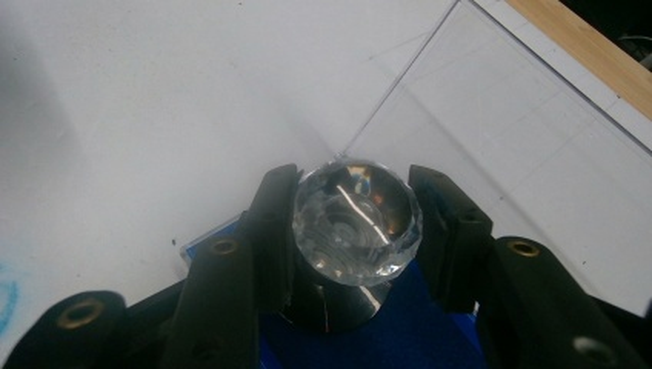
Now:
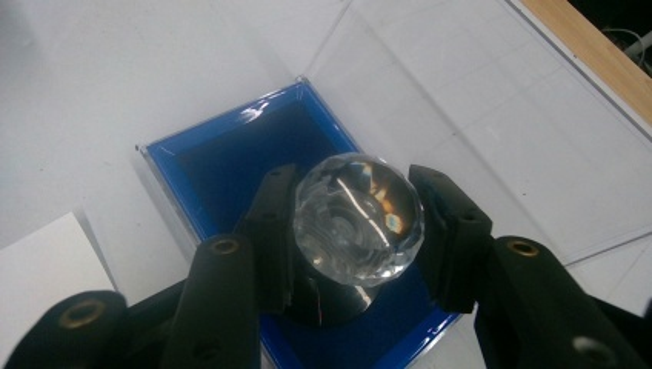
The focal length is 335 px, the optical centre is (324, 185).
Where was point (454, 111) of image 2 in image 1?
[499, 171]
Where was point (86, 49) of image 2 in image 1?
[119, 136]
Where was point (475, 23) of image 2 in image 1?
[510, 70]
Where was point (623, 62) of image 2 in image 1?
out of view
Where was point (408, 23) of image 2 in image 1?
[441, 77]
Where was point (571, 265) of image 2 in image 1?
hidden
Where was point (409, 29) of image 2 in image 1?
[443, 83]
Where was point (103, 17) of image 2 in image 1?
[135, 99]
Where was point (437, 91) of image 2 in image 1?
[479, 150]
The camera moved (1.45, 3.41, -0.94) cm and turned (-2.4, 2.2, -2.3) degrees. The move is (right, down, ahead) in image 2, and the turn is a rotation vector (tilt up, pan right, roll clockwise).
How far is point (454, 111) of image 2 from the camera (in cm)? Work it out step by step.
In image 1: (499, 171)
Lens distortion: small
Without the rotation = (499, 171) rotated by (2.4, -2.2, 2.3) degrees = (484, 164)
Shift in y = 164 - 111 = 53 px
Pixels from centre = 164 - 185 = -21 px
Depth = (focal length * move down - pixels from centre * move ahead) / shift = (335 * 3.41 - (-21) * (-0.94)) / 53 = (1142.35 - 19.74) / 53 = 1122.61 / 53 = 21.2 cm
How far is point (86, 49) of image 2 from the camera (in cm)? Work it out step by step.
In image 1: (119, 136)
Lens distortion: small
Without the rotation = (119, 136) rotated by (2.4, -2.2, 2.3) degrees = (102, 111)
Shift in y = 111 - 49 = 62 px
Pixels from centre = 111 - 185 = -74 px
Depth = (focal length * move down - pixels from centre * move ahead) / shift = (335 * 3.41 - (-74) * (-0.94)) / 62 = (1142.35 - 69.56) / 62 = 1072.79 / 62 = 17.3 cm
